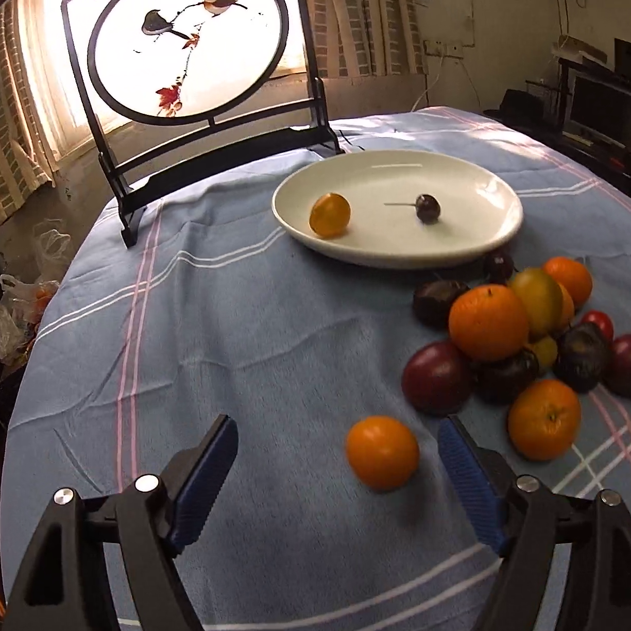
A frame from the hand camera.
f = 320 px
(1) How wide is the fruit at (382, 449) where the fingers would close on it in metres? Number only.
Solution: 0.033
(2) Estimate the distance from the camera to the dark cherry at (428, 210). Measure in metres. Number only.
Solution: 0.278
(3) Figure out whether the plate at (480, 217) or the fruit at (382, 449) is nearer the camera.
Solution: fruit
